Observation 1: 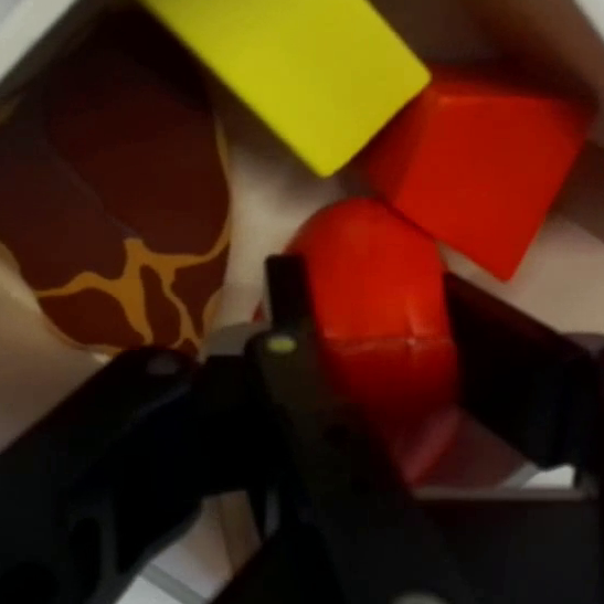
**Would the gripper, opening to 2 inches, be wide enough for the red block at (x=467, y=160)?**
yes

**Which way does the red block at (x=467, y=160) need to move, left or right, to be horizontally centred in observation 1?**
left

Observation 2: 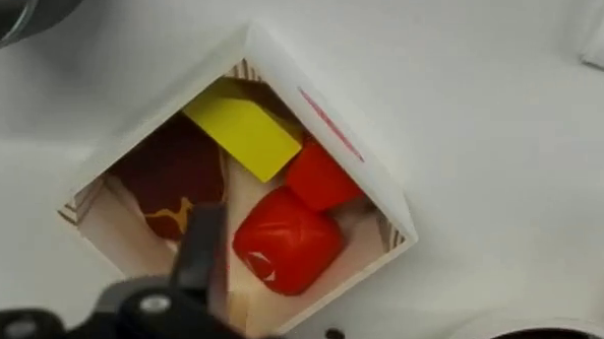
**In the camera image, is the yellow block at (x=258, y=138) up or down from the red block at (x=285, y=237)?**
up

